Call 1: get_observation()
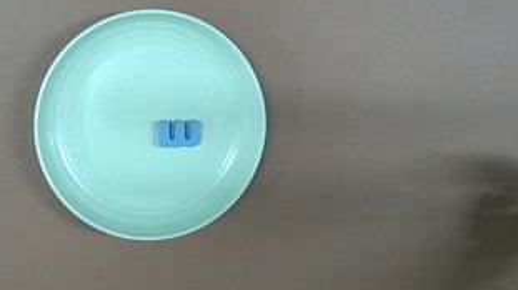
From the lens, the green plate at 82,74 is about 55 cm away.
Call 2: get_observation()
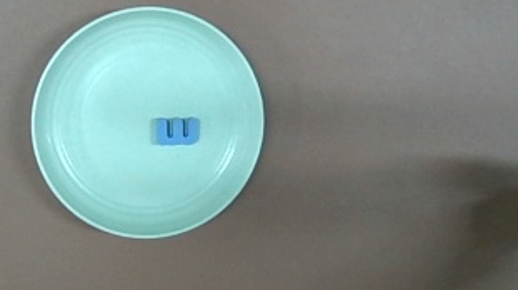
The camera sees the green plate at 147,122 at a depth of 57 cm.
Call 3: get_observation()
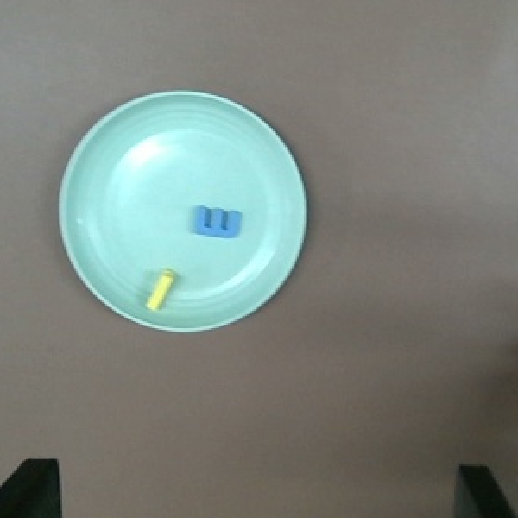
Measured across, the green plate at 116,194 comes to 20 cm.
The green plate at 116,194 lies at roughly 56 cm from the camera.
